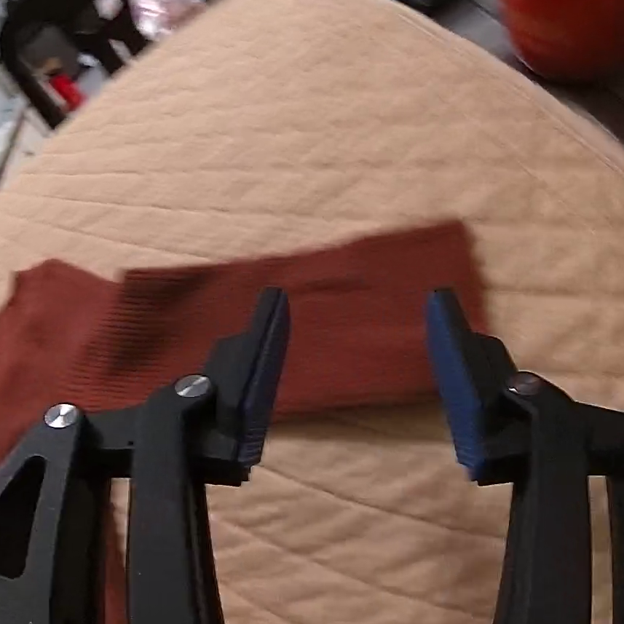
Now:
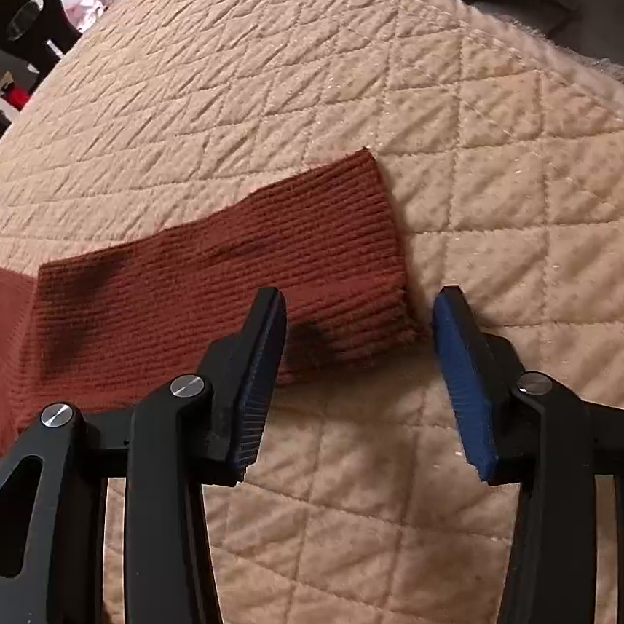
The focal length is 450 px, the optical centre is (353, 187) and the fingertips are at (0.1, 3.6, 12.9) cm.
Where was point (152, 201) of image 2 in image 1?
[239, 226]
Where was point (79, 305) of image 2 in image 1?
[161, 312]
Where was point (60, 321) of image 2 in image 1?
[138, 324]
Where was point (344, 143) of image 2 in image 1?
[436, 206]
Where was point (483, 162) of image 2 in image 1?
[554, 238]
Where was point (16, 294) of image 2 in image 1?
[75, 288]
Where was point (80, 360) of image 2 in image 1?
[154, 363]
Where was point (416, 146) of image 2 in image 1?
[500, 218]
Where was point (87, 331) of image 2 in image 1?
[166, 337]
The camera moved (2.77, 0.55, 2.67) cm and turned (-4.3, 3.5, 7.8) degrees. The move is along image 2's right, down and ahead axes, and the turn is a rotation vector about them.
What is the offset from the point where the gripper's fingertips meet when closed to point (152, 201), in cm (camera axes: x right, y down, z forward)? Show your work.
Same point in image 1: (239, 226)
Lens distortion: too large to triangulate
Depth by eye ≈ 21.2 cm
Right of the camera ≈ -10.2 cm
Down from the camera ≈ 0.7 cm
From the fingertips = (right, down, depth) - fingertips = (-10.2, 0.7, 21.2) - (0.1, 3.6, 12.9) = (-10.3, -2.9, 8.3) cm
Between the fingers? no
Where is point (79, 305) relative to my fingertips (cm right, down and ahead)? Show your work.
Same point in image 1: (161, 312)
Lens distortion: too large to triangulate
Depth by eye ≈ 17.6 cm
Right of the camera ≈ -12.8 cm
Down from the camera ≈ 5.5 cm
From the fingertips = (right, down, depth) - fingertips = (-12.8, 5.5, 17.6) - (0.1, 3.6, 12.9) = (-12.9, 1.9, 4.7) cm
Between the fingers? no
